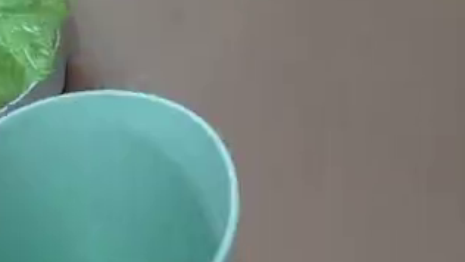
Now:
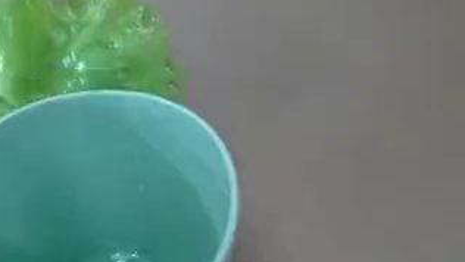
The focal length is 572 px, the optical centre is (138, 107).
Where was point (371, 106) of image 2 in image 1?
[233, 49]
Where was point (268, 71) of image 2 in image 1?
[157, 29]
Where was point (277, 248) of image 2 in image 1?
hidden
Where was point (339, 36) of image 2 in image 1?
[214, 3]
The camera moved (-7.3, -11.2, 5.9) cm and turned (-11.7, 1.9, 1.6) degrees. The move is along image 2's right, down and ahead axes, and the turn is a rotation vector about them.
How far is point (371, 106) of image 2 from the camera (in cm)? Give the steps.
Match in image 1: (233, 49)
Lens distortion: small
Without the rotation = (233, 49) rotated by (11.7, -1.9, -1.6) degrees = (214, -75)
Shift in y = -75 − 106 = -181 px
Pixels from centre = -75 − 107 = -182 px
Depth = (focal length × move down − pixels from centre × move ahead) ÷ shift = (572 × (-11.2) − (-182) × 5.9) ÷ (-181) = (-6406.4 − (-1073.8)) ÷ (-181) = -5332.6 ÷ (-181) = 29.5 cm
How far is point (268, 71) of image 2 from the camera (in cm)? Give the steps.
Match in image 1: (157, 29)
Lens distortion: small
Without the rotation = (157, 29) rotated by (11.7, -1.9, -1.6) degrees = (134, -95)
Shift in y = -95 − 71 = -166 px
Pixels from centre = -95 − 107 = -202 px
Depth = (focal length × move down − pixels from centre × move ahead) ÷ shift = (572 × (-11.2) − (-202) × 5.9) ÷ (-166) = (-6406.4 − (-1191.8)) ÷ (-166) = -5214.6 ÷ (-166) = 31.4 cm
